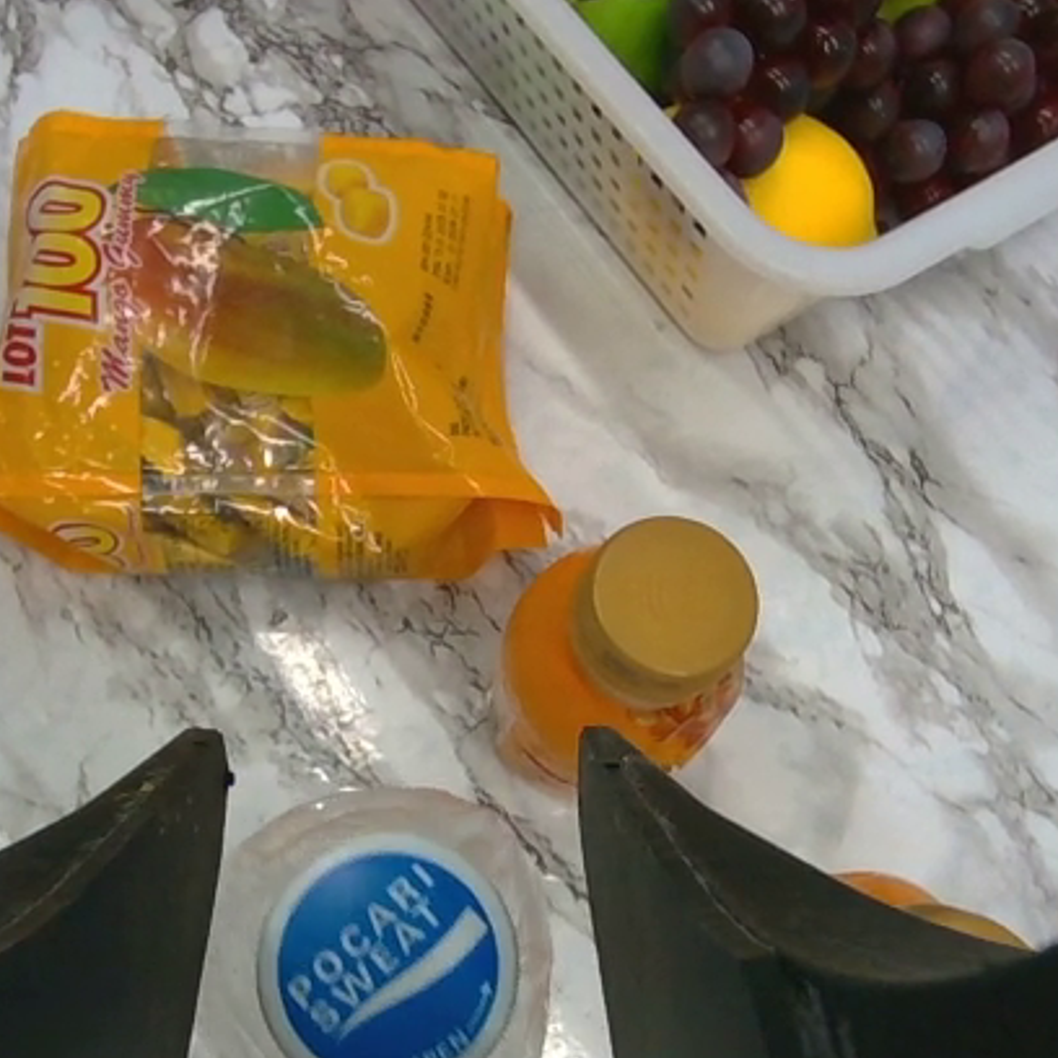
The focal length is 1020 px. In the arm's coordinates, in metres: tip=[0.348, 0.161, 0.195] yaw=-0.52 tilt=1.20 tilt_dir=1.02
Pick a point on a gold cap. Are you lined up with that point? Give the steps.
Gold cap: pixel (662, 610)
Spot straight below the gripper: (377, 869)
Offset right in the picture ≈ 0.060 m
Offset up in the picture ≈ 0.044 m
Picture right, in the arm's axes = (cos(yaw), sin(yaw)) = (cos(-0.52), sin(-0.52)) = (0.868, -0.497)
Picture up, in the arm's axes = (-sin(yaw), cos(yaw)) = (0.497, 0.868)
Move = offset right × picture right + offset up × picture up = 0.060 × (0.868, -0.497) + 0.044 × (0.497, 0.868) = (0.074, 0.008) m
New position = tip + move = (0.348, 0.161) + (0.074, 0.008) = (0.422, 0.169) m
Length of the move = √(0.074² + 0.008²) = 0.074 m
Lined up (within 0.02 m)? 0.074 ≥ 0.02, so no
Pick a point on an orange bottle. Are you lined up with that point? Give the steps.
Orange bottle: pixel (551, 693)
Spot straight below the gripper: (377, 869)
Offset right in the picture ≈ 0.042 m
Offset up in the picture ≈ 0.036 m
Picture right, in the arm's axes = (cos(yaw), sin(yaw)) = (cos(-0.52), sin(-0.52)) = (0.868, -0.497)
Picture up, in the arm's axes = (-sin(yaw), cos(yaw)) = (0.497, 0.868)
Move = offset right × picture right + offset up × picture up = 0.042 × (0.868, -0.497) + 0.036 × (0.497, 0.868) = (0.054, 0.010) m
New position = tip + move = (0.348, 0.161) + (0.054, 0.010) = (0.402, 0.171) m
Length of the move = √(0.054² + 0.010²) = 0.055 m
Lined up (within 0.02 m)? 0.055 ≥ 0.02, so no
